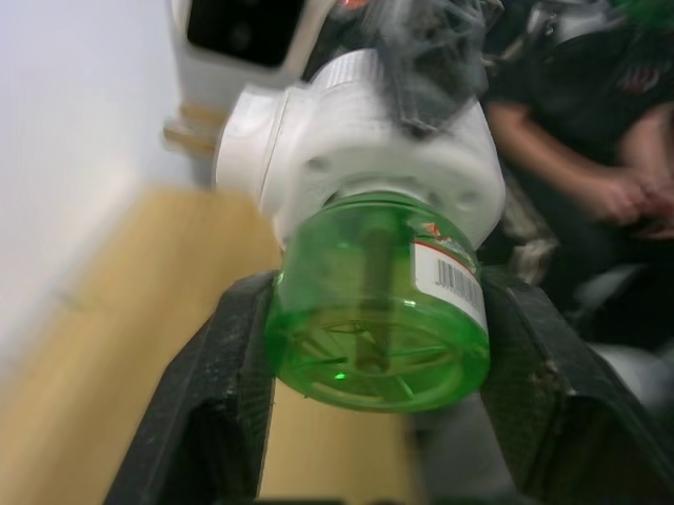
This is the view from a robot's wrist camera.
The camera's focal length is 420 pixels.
- nearer of the point at (x=206, y=439) and the point at (x=427, y=150): point at (x=206, y=439)
- farther from camera (the point at (x=304, y=39) vs the point at (x=104, y=311)): point at (x=104, y=311)
- depth at the point at (x=590, y=372) (inches): 2.4
- the point at (x=336, y=331) depth (from camera) (inches): 2.8
- the point at (x=443, y=67) depth from viewpoint (inches): 3.6
